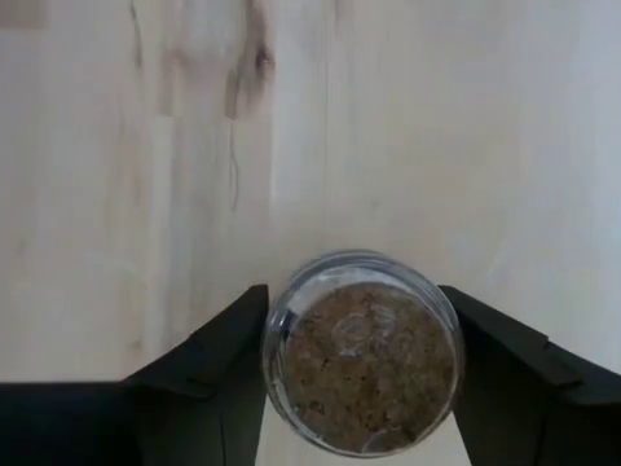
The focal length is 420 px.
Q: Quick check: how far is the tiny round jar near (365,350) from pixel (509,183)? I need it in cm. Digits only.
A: 11.1
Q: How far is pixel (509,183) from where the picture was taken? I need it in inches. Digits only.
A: 6.3
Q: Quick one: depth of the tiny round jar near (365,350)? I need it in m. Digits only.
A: 0.080
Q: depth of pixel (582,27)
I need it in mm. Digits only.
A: 164
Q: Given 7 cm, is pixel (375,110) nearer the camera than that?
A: No
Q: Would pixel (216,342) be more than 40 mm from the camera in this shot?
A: Yes
